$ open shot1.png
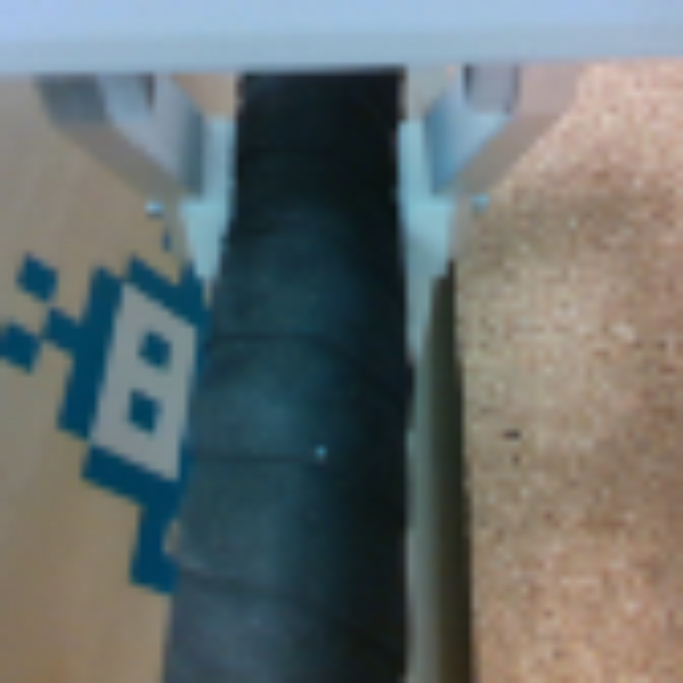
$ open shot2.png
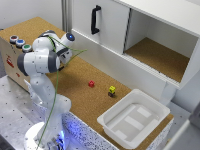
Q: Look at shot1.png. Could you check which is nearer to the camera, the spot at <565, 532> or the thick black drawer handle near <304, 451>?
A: thick black drawer handle near <304, 451>
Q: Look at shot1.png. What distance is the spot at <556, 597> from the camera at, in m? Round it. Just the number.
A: 0.23
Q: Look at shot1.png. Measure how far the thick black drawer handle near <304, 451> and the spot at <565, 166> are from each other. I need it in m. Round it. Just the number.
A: 0.20
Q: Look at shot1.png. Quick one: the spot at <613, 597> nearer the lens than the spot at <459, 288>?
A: yes
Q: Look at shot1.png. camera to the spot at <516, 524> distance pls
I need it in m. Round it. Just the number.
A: 0.24
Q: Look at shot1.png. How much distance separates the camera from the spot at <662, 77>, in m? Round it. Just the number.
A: 0.28
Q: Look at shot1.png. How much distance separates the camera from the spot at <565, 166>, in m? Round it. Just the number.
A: 0.28
